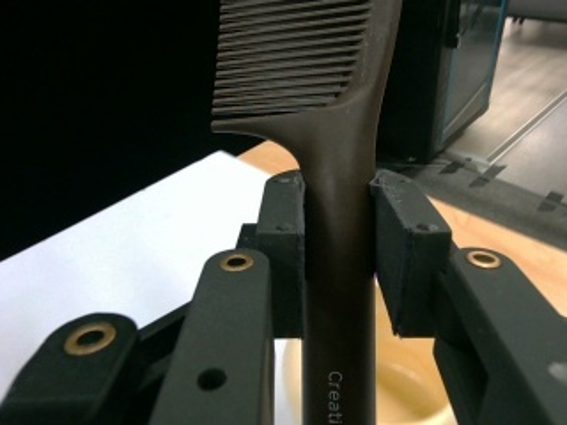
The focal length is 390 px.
Q: Looking from the camera, how much further away is point [530, 64] than point [91, 301], in inches?
A: Roughly 80.1 inches.
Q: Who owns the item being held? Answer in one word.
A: Unknown
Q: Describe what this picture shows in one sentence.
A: A robot gripper holds a dark comb upright by its handle, above a table with a white sheet and a yellowish round container.
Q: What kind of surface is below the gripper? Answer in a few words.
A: A light wooden tabletop
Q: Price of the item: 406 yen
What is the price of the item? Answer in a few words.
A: 406 yen
Q: Could you estimate how far the dark comb at [337, 177] is from the camera, in inches?
A: The depth is 3.5 inches.
